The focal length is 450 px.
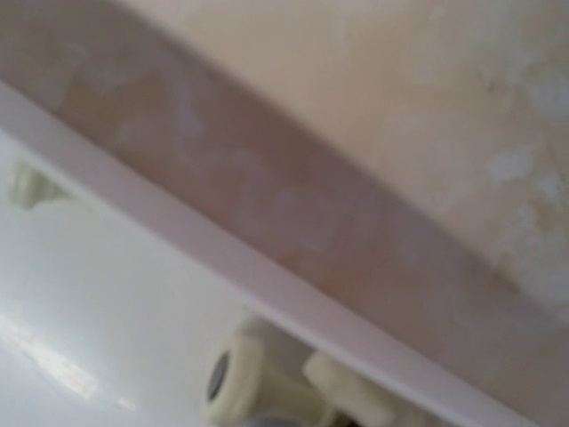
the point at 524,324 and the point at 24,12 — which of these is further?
the point at 524,324

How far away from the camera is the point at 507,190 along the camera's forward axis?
10.2 centimetres

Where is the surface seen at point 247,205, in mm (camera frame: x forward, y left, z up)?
(97, 7, 2)

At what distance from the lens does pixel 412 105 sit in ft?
0.319

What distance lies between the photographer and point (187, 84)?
0.092 metres

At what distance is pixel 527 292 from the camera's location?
0.348 ft

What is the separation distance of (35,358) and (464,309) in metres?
0.102

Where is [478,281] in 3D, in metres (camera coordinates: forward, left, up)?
(0.104, -0.048, -0.016)

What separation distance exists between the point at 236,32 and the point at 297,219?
0.042 meters

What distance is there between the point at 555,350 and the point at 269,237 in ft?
0.277

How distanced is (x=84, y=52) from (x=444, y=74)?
0.079 metres

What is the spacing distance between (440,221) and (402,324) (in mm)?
26

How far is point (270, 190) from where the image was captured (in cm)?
9.7

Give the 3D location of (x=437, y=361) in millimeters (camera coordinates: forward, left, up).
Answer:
(106, -39, -37)

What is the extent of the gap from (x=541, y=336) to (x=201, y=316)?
0.289ft

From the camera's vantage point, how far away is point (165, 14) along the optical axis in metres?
0.090

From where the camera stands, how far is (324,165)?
0.319ft

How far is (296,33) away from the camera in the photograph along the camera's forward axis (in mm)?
93

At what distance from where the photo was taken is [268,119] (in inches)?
3.74
